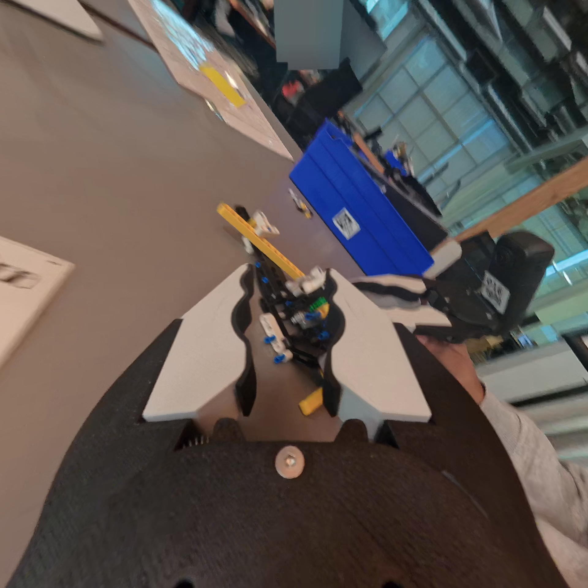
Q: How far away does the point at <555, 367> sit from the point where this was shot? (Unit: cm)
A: 235.7
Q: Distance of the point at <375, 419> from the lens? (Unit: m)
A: 0.064
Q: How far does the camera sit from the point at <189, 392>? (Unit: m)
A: 0.068
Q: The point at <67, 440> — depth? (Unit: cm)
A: 9.3
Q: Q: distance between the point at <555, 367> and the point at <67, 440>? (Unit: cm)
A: 349.6
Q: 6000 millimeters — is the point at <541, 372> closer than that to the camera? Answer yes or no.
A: yes
